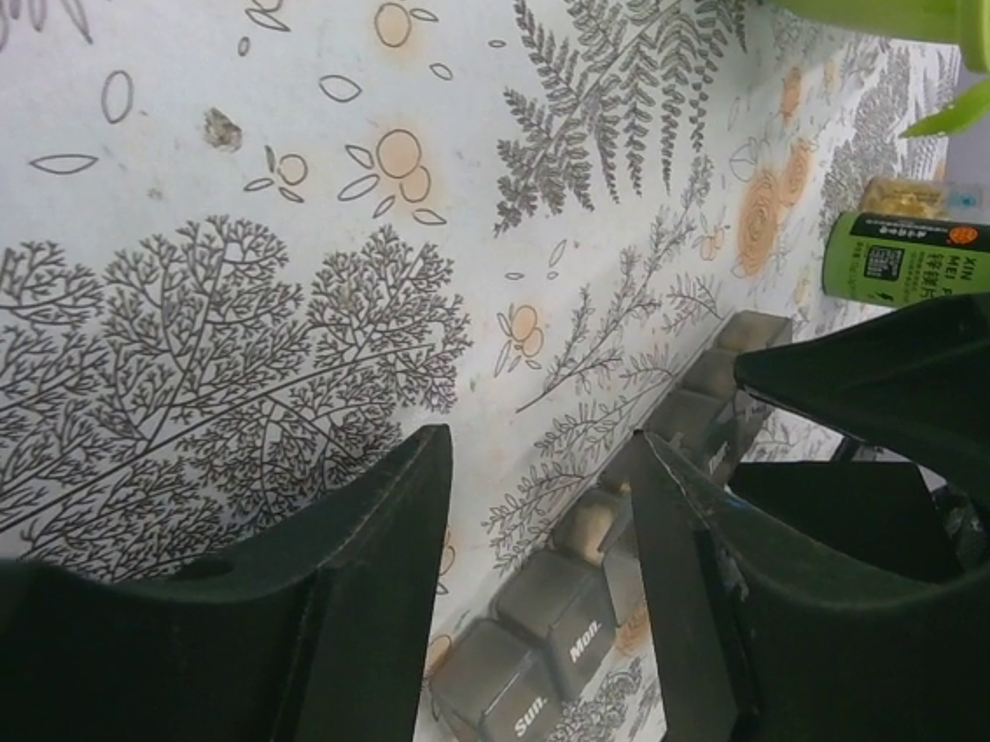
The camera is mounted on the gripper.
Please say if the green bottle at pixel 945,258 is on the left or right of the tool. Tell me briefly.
Relative to the end effector, the green bottle at pixel 945,258 falls on the right.
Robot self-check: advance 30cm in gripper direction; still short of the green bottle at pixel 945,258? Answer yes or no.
No
